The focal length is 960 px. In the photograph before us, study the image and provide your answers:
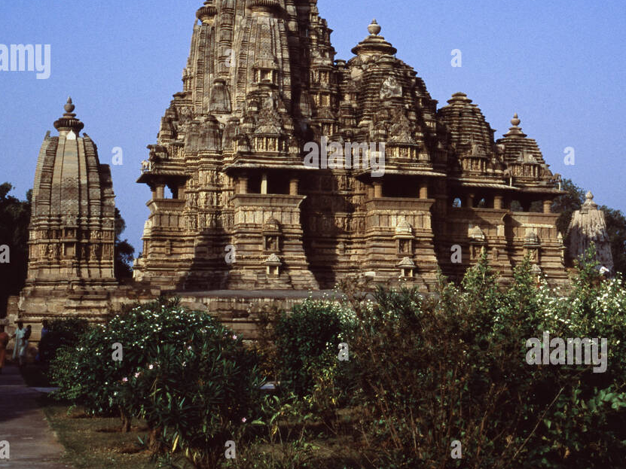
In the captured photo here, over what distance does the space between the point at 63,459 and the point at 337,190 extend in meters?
28.4

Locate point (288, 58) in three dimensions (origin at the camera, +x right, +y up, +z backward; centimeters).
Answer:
(-108, 763, -4138)

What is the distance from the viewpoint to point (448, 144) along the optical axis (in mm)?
44208

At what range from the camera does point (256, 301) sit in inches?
897

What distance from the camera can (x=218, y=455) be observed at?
36.2 ft

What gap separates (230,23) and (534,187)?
16120mm

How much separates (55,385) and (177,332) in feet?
22.9

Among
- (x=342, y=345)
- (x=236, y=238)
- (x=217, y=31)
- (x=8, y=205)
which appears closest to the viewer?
(x=342, y=345)

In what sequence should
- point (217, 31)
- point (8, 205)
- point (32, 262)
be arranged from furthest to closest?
point (8, 205) → point (217, 31) → point (32, 262)

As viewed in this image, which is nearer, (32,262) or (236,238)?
(32,262)

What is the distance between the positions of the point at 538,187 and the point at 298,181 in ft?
41.8

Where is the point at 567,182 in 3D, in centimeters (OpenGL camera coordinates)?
(2010, 410, -7522)

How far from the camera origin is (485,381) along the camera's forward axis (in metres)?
10.6

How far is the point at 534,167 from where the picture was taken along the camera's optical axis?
4515 centimetres

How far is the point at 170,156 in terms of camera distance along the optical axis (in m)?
41.5

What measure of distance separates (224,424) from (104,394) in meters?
4.44

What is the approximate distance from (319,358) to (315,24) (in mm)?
29515

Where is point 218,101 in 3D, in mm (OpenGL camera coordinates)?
(-4137, 5817, -41878)

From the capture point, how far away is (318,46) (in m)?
44.0

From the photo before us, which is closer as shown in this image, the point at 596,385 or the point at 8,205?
the point at 596,385

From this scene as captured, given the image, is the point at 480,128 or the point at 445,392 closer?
the point at 445,392

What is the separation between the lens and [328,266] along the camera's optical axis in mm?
39254

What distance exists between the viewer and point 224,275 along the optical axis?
36.9 meters
